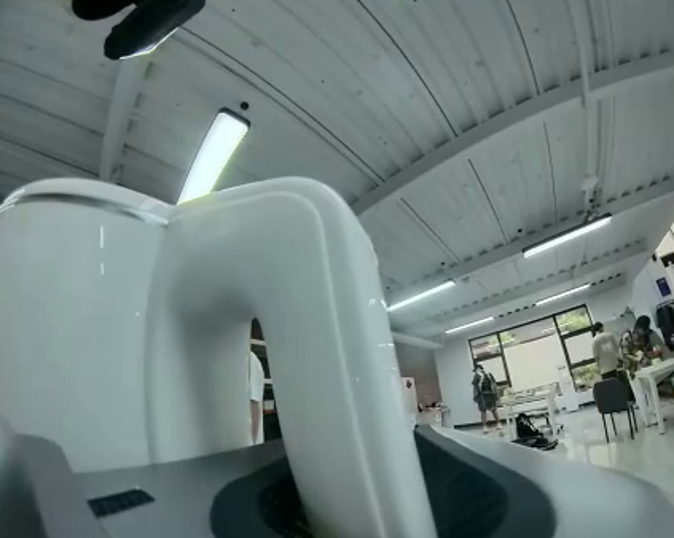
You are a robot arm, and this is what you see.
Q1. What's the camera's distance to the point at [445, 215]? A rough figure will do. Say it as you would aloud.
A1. Two hundred fifty-six centimetres

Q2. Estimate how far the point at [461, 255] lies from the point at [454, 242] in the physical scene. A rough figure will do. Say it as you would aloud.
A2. Thirty-six centimetres

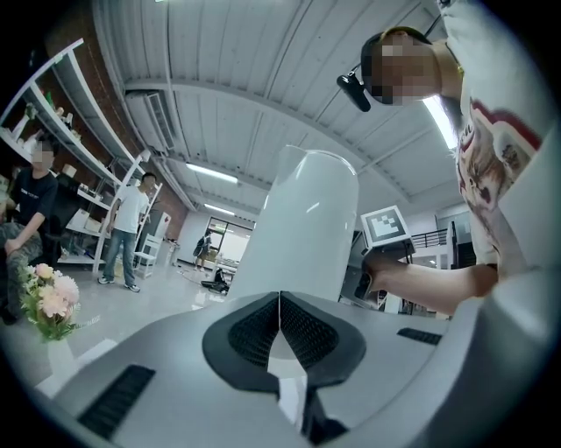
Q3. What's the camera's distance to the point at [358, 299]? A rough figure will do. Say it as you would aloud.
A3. Eighteen centimetres

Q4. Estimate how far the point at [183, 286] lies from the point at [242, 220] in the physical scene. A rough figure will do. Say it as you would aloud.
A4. Three hundred thirty-six centimetres

